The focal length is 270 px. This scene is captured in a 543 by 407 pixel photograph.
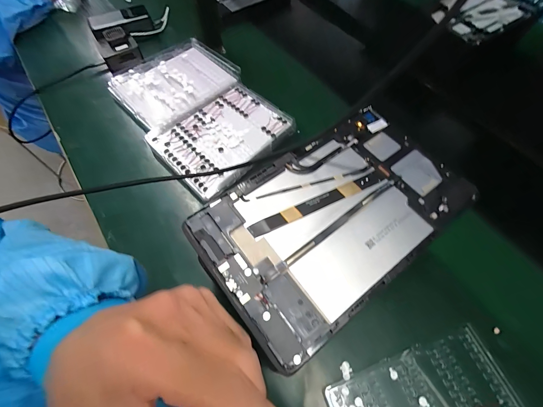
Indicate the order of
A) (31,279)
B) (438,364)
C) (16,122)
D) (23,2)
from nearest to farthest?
(31,279)
(438,364)
(23,2)
(16,122)

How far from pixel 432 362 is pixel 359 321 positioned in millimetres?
98

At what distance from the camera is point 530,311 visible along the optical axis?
511 millimetres

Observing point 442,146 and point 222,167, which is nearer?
point 222,167

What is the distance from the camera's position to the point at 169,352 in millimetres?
109

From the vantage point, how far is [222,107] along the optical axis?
0.521 m

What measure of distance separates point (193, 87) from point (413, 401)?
604 mm

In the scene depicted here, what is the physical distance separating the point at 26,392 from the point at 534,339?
2.352 feet

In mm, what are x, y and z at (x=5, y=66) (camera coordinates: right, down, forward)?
(-656, -339, 676)

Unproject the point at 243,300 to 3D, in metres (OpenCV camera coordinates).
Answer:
(-0.022, 0.075, 0.211)

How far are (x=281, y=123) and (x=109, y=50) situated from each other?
1.434 ft

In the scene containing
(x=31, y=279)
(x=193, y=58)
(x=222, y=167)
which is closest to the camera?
(x=31, y=279)

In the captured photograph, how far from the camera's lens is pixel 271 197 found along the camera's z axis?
0.847 ft

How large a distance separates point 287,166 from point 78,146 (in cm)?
44.8

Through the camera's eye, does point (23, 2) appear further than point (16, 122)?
No

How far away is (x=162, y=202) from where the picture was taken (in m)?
0.443

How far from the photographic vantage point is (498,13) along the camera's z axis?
0.563 meters

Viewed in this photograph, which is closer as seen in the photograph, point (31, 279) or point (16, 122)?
point (31, 279)

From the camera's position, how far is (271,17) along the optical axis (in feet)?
2.496

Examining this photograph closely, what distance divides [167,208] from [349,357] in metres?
0.342

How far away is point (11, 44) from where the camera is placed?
25.11 inches

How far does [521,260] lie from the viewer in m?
0.544

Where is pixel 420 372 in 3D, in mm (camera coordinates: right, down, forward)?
(183, 207, 336)
